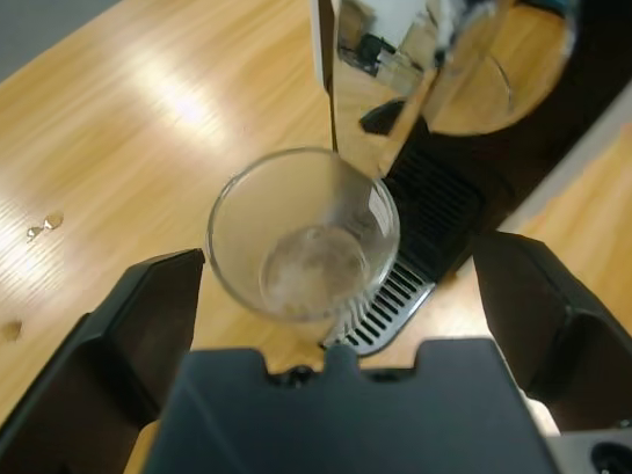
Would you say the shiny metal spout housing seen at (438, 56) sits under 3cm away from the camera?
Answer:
No
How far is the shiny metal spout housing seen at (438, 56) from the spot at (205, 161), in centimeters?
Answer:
23.8cm
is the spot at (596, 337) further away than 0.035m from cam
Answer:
Yes
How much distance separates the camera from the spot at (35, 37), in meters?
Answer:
1.492m
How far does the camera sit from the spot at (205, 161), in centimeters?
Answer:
28.2cm
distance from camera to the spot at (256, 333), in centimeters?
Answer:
22.0cm
